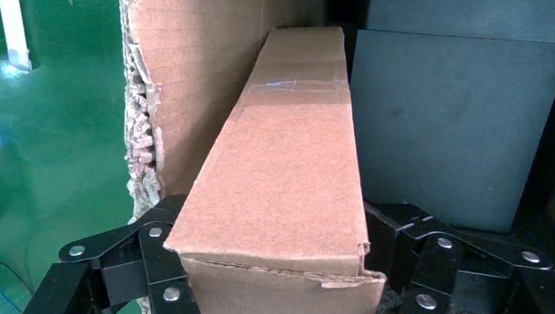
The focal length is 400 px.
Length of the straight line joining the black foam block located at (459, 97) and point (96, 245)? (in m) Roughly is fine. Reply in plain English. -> Going straight from the black foam block located at (459, 97) to point (96, 245) covers 0.32 metres.
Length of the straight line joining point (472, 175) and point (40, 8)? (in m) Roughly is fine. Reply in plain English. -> Going straight from point (472, 175) to point (40, 8) covers 1.32 metres.
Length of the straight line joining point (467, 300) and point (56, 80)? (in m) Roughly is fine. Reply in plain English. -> Going straight from point (467, 300) to point (56, 80) covers 1.44 metres.
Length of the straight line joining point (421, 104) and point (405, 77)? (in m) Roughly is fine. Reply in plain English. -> Going straight from point (421, 104) to point (405, 77) covers 0.03 metres.
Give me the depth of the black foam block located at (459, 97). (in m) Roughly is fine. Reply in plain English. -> The camera is separated from the black foam block located at (459, 97) by 0.34 metres.
